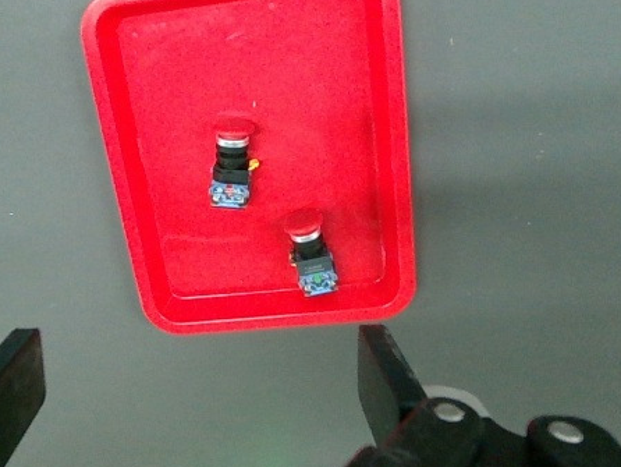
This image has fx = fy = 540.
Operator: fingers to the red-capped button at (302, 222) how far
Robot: 348 millimetres
